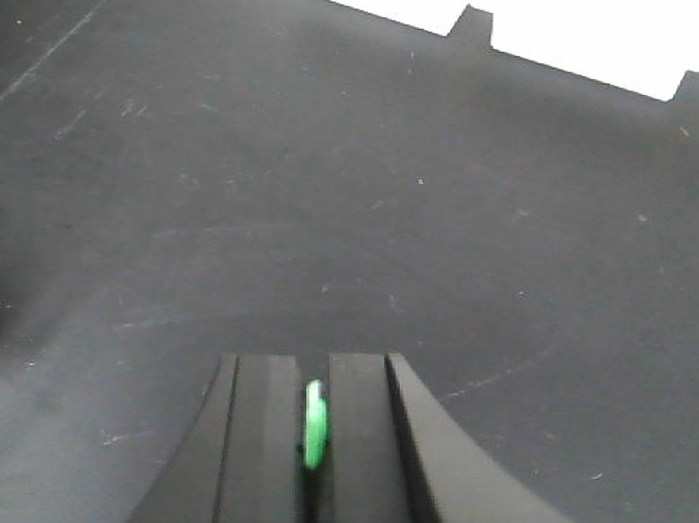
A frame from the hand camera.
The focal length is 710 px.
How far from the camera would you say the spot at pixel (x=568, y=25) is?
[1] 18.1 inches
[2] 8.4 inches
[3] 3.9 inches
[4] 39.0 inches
[1]
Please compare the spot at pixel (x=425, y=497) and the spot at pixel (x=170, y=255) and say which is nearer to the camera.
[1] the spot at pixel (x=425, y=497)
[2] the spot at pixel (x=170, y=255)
[1]
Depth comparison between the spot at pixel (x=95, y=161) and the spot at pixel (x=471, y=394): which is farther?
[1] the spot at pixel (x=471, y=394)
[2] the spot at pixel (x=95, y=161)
[2]
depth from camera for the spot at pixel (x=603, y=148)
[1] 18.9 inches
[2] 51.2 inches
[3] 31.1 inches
[1]
